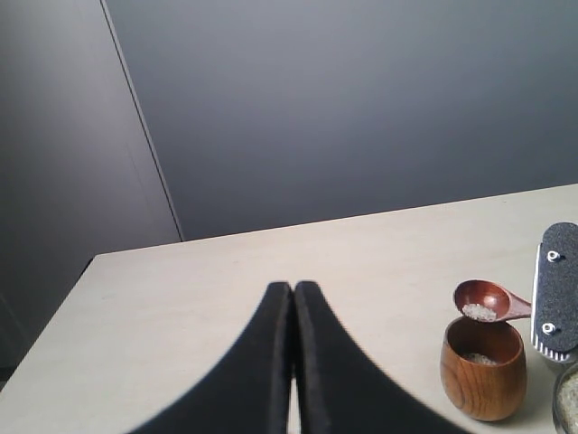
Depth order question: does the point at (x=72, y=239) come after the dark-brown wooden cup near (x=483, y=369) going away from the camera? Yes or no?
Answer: yes
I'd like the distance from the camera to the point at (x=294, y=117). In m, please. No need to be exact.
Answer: 1.01m
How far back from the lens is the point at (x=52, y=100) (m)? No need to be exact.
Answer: 1.01m
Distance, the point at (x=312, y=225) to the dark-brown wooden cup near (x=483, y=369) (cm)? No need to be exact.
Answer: 45cm
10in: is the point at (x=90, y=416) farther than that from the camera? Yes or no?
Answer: yes
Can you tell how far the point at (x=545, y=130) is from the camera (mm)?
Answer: 1008mm
